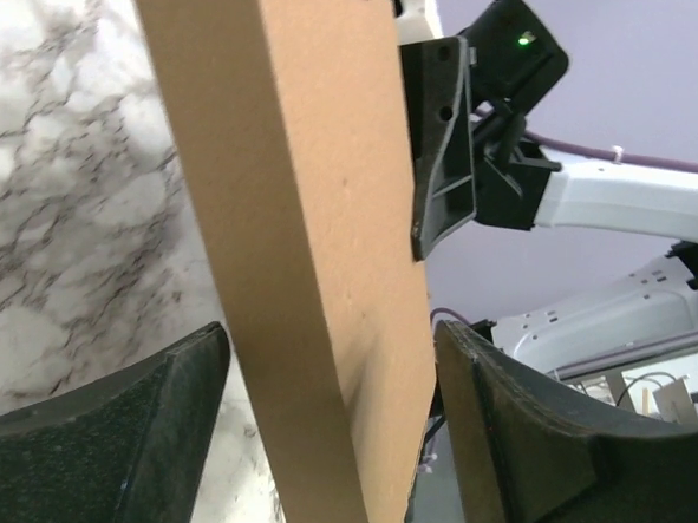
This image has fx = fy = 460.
> In this picture, how far from the camera is pixel column 19, row 148?
a) 234 mm
b) 109 mm
a)
> Camera-to-pixel column 373, row 482 range?
a) 154 mm
b) 99 mm
a)
> How far away from the viewer does pixel column 292, row 255 sit?
a) 78 mm
b) 53 mm
c) 173 mm
d) 116 mm
d)
> How much distance separates the camera from pixel column 605, row 347?
a) 796 mm
b) 454 mm
b)
